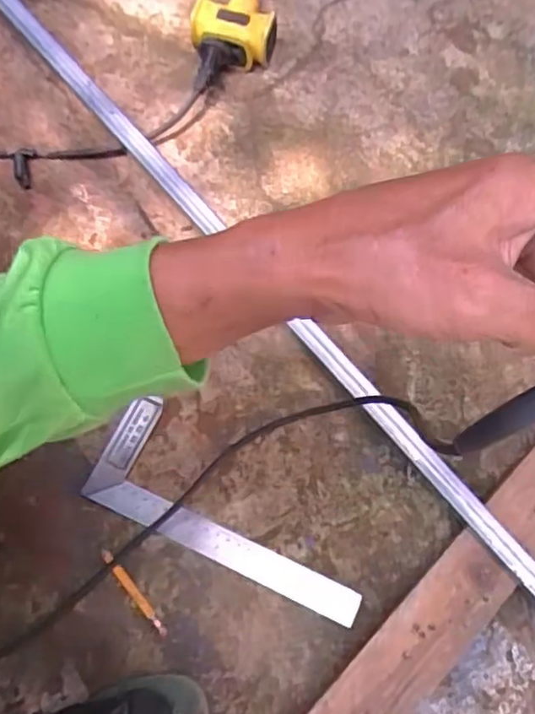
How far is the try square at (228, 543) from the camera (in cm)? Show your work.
Opposite edges: (99, 456), (361, 598)
True span parallel to the image plane ≈ 25.4 cm
Span in the image = sqrt((361 - 99)^2 + (598 - 456)^2) = 298 px
Focal length ≈ 630 px
Depth = focal length * true span / span in the image = 630 * 25.4 / 298 = 53.7 cm
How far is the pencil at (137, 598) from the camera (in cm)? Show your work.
Opposite edges: (101, 550), (165, 636)
True span parallel to the image plane ≈ 8.7 cm
Span in the image = sqrt((165 - 101)^2 + (636 - 550)^2) = 107 px
Depth = focal length * true span / span in the image = 630 * 8.7 / 107 = 51.2 cm
